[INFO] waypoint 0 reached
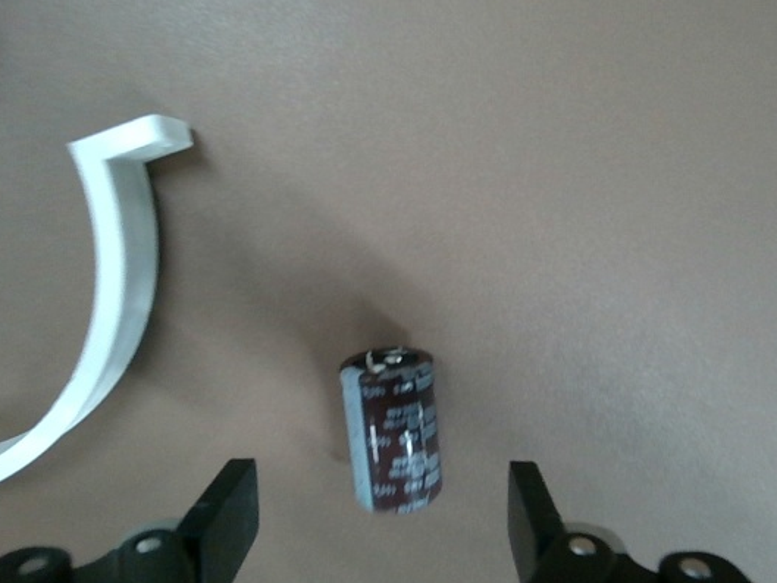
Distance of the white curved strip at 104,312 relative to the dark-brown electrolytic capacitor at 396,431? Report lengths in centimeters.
9.2 centimeters.

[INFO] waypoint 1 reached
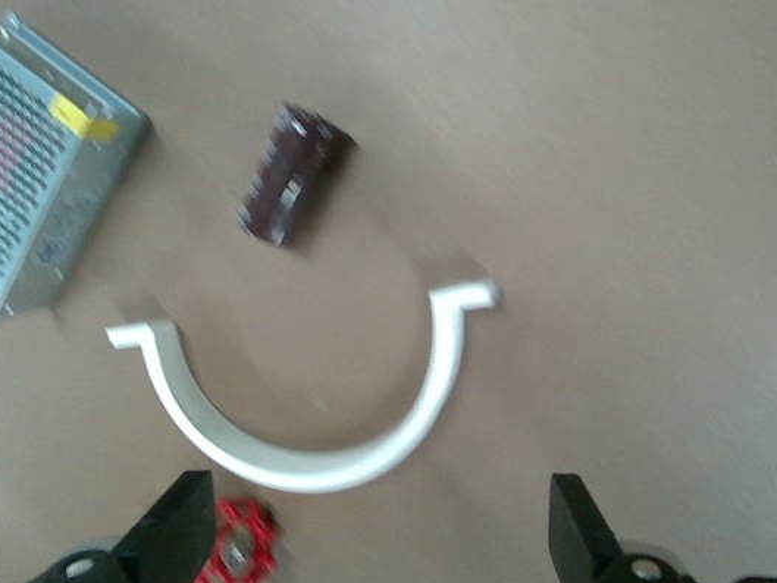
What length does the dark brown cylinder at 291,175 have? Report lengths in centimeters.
6.2 centimeters.

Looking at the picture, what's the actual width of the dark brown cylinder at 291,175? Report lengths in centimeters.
2.7 centimeters.

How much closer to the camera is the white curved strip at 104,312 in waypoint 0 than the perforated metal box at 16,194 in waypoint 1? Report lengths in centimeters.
11.4 centimeters.

